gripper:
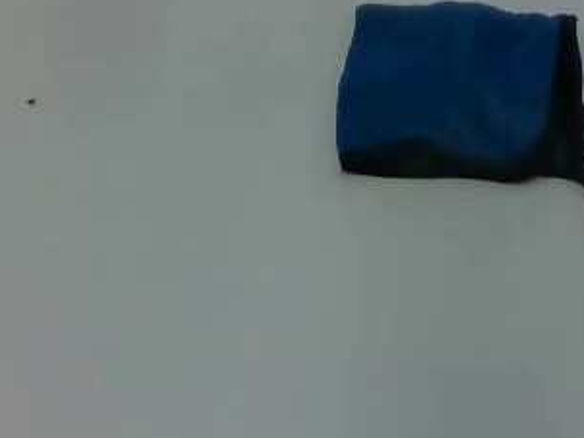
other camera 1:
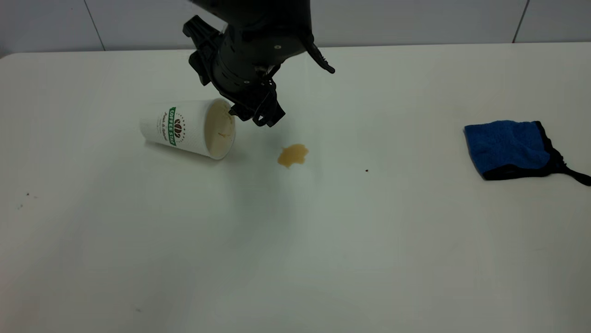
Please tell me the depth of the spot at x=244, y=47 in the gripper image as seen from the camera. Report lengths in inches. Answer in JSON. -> {"answer_in": 24.5}
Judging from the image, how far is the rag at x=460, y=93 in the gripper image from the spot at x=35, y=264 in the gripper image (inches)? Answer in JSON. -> {"answer_in": 8.8}
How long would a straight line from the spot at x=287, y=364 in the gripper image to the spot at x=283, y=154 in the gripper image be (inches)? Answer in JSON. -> {"answer_in": 4.6}
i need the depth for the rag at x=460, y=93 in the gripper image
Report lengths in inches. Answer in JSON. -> {"answer_in": 23.1}
